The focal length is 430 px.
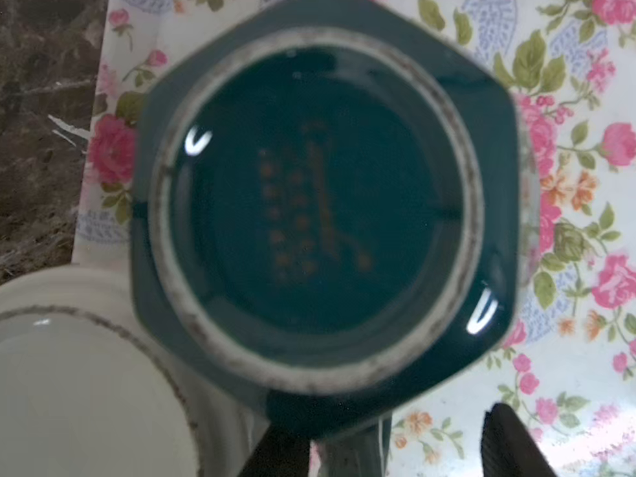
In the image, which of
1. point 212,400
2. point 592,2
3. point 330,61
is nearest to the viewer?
point 330,61

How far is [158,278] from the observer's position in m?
0.067

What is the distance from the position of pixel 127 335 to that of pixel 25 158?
0.459 feet

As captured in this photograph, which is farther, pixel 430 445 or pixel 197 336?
pixel 430 445

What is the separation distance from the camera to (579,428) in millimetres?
159

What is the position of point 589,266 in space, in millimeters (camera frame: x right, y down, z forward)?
(104, 11, 153)

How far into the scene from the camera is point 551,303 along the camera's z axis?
15.8cm

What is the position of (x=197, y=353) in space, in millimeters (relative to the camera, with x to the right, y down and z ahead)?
(-16, 15, 68)

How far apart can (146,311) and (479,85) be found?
57 mm

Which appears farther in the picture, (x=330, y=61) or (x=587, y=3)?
(x=587, y=3)

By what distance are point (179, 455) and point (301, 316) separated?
0.057m

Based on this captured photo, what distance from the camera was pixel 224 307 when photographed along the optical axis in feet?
0.215

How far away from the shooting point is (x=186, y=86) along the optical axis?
64 millimetres

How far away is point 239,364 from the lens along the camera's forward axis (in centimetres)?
6.5

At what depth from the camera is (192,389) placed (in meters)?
0.103

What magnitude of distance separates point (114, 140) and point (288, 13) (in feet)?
0.470

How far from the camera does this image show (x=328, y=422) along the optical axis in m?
0.065
